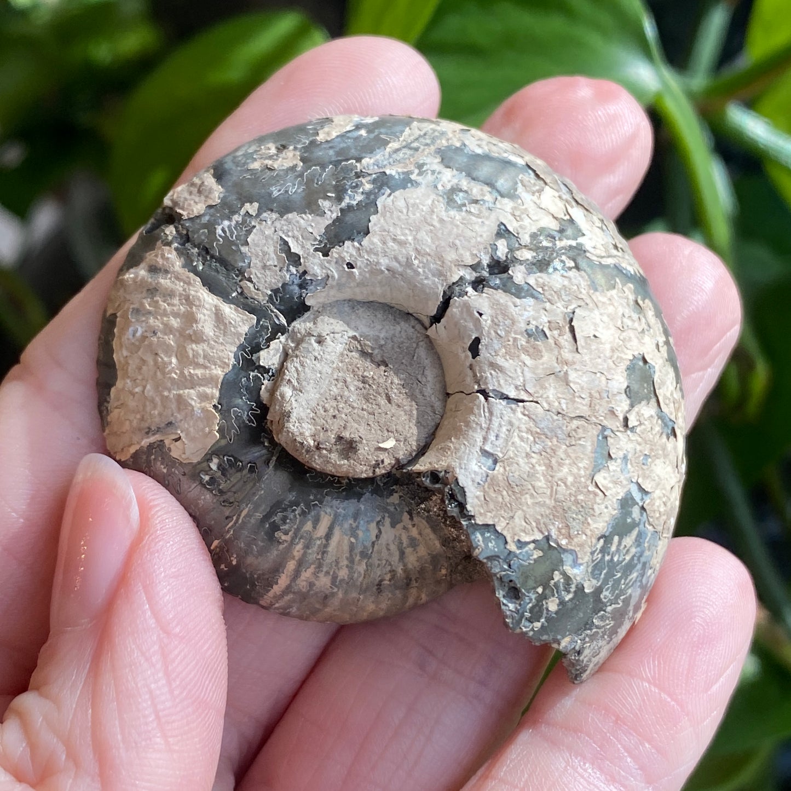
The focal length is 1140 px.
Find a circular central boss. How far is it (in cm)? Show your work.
Location: (354, 388)
Opposite edges: (269, 409), (442, 368)
Span in the image = √((442 - 269)² + (409 - 368)²) = 178 px
Physical span ≈ 1.8 cm
Depth = focal length × physical span / span in the image = 1140 × 1.8 / 178 = 11.5 cm
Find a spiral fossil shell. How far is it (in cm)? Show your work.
Location: (399, 381)
Opposite edges: (134, 247), (672, 524)
Span in the image = √((672 - 134)² + (524 - 247)²) = 605 px
Physical span ≈ 6.3 cm
Depth = focal length × physical span / span in the image = 1140 × 6.3 / 605 = 11.9 cm
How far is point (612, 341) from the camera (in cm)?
11.8
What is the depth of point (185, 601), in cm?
11.7
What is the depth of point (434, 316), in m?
0.119
